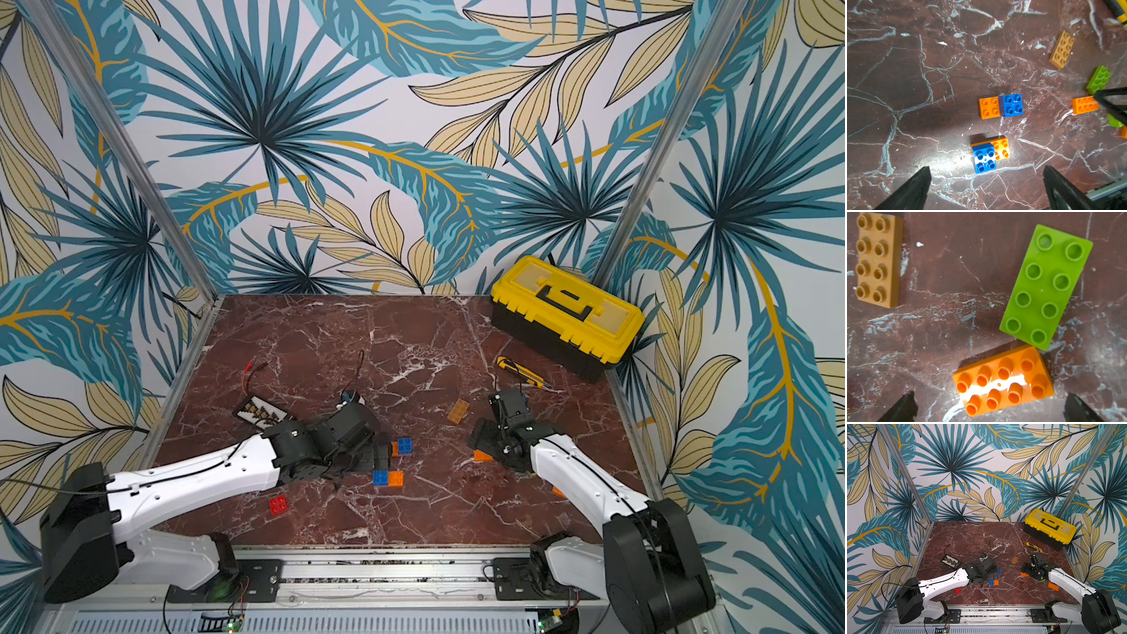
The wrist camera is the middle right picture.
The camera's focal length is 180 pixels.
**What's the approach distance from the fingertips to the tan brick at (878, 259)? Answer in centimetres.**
It's 6.9 cm.

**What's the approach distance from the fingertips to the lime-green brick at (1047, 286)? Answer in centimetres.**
It's 3.3 cm.

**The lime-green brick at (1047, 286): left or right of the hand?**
The lime-green brick at (1047, 286)? right.

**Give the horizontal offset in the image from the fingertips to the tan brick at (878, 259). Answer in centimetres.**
Close to 8.3 cm left.

